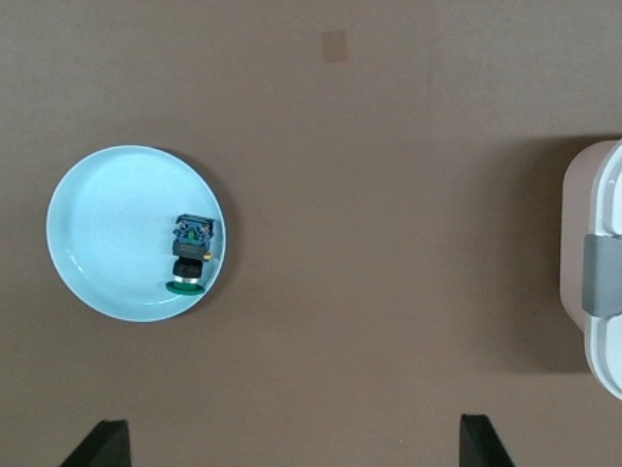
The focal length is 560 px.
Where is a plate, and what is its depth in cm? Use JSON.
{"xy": [117, 206], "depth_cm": 57.7}
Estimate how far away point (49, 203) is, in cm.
56.0
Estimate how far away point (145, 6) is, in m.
0.54
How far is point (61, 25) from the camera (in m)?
0.55
